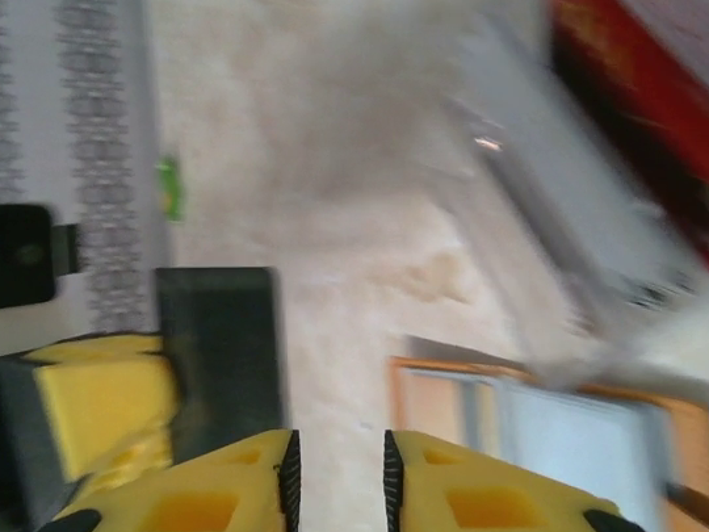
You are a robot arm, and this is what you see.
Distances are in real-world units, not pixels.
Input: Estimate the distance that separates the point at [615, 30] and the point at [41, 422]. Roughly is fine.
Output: 19 cm
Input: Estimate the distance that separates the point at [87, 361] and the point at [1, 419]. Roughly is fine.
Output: 6 cm
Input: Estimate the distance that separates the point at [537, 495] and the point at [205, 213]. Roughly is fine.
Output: 54 cm
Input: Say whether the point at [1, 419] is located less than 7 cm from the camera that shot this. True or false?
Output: false
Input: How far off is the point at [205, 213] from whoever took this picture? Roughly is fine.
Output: 57 cm
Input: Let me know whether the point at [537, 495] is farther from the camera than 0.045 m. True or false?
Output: true
